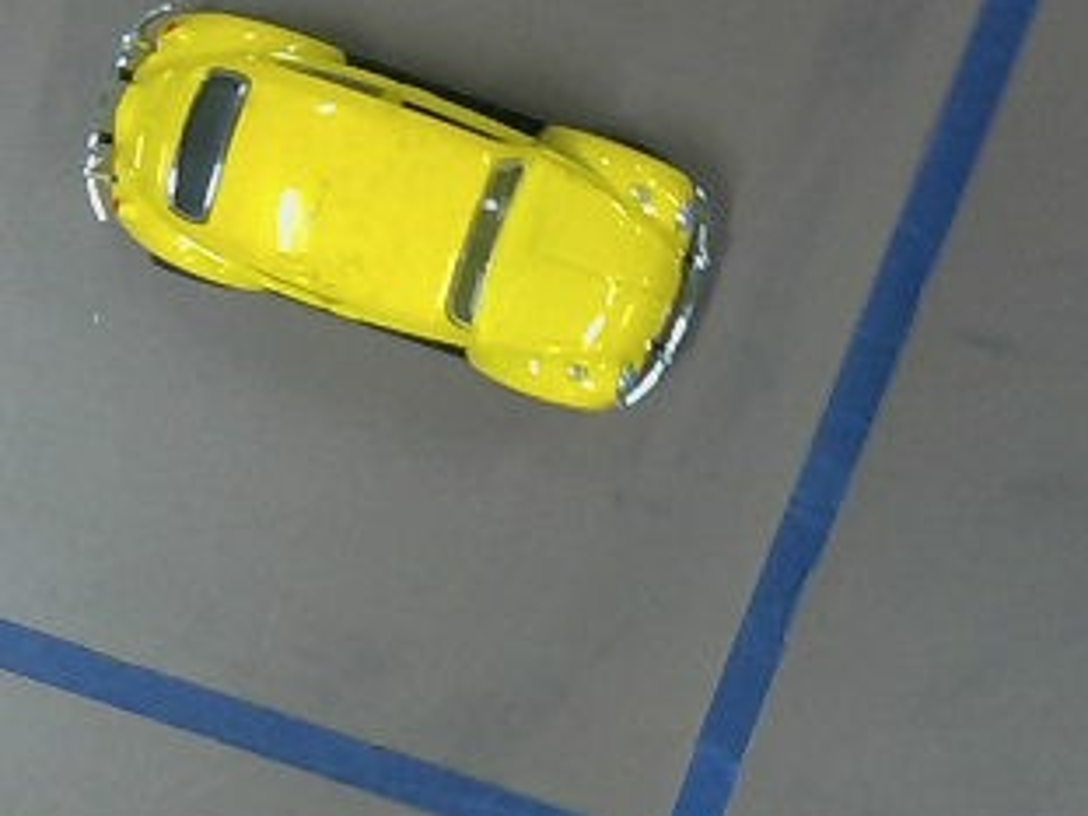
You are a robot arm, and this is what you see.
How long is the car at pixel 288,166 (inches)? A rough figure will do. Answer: About 4in
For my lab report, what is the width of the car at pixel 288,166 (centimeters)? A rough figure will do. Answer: About 4cm
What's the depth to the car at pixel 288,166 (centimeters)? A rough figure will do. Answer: About 28cm
